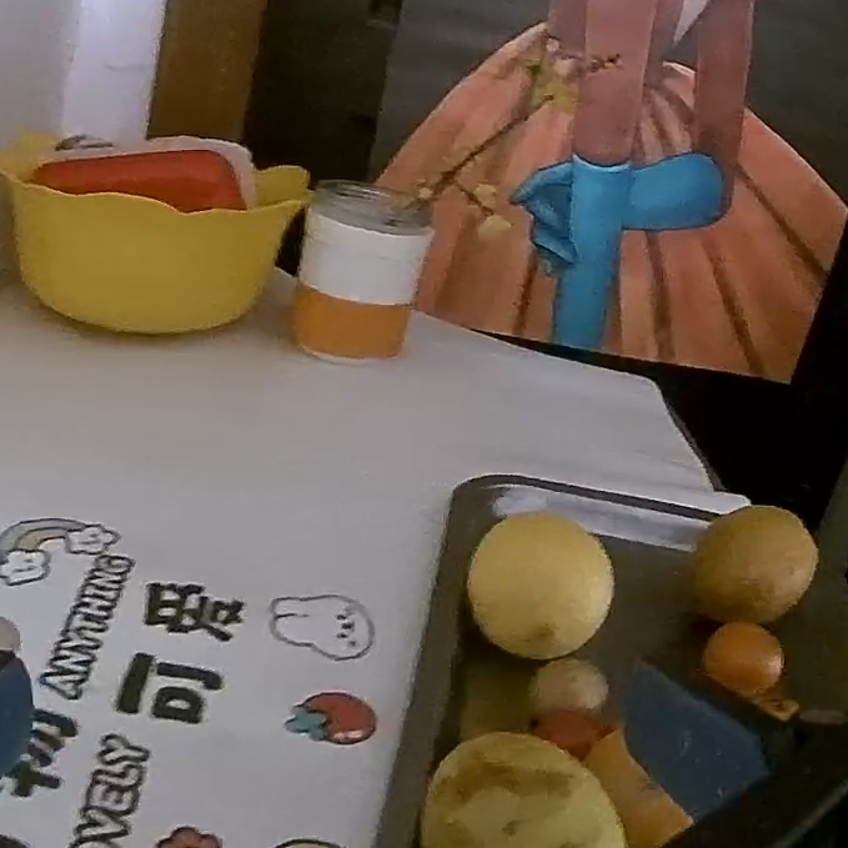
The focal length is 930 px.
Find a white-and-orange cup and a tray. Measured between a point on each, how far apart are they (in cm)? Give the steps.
White-and-orange cup: at (361, 285), depth ~ 58.0 cm
Tray: at (433, 657), depth ~ 32.7 cm
Offset across the image ~ 17.5 cm
Depth offset = 58.0 - 32.7 = 25.3 cm
Straight-line distance = sqrt(offset across the image**2 + depth offset**2) = sqrt(17.5**2 + 25.3**2) = 30.8 cm
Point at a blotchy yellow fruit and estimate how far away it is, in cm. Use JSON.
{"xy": [523, 819], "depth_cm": 21.1}
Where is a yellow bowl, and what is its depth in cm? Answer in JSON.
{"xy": [140, 251], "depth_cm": 51.9}
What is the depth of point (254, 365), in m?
0.576
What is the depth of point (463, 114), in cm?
90.9
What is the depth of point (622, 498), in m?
0.463
